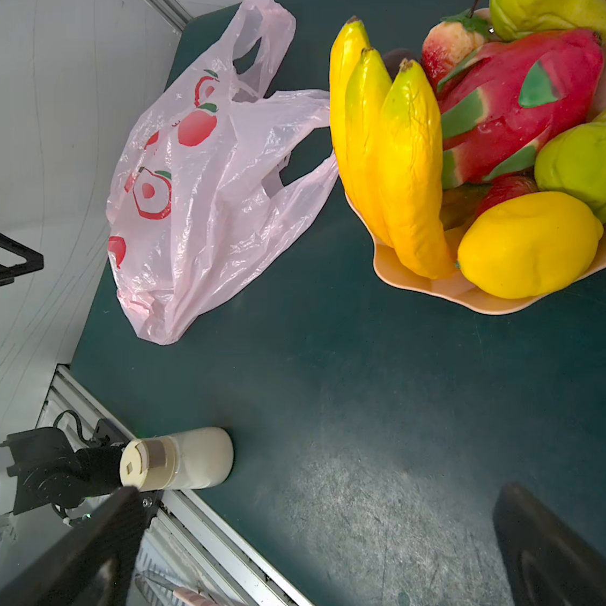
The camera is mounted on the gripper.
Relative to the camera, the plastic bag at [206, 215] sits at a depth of 0.47 meters.
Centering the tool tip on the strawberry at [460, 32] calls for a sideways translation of 0.12 meters to the right.
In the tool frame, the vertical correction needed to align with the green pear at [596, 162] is 0.06 meters up.
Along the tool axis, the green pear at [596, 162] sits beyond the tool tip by 0.17 meters.
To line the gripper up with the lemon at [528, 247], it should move 0.13 meters to the right and 0.02 meters up.
